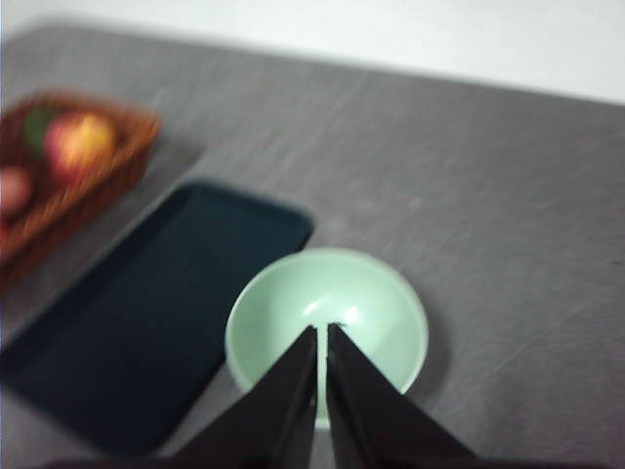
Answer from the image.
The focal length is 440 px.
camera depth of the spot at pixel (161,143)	0.544 meters
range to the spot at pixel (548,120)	0.554 meters
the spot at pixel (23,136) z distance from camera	0.512 meters
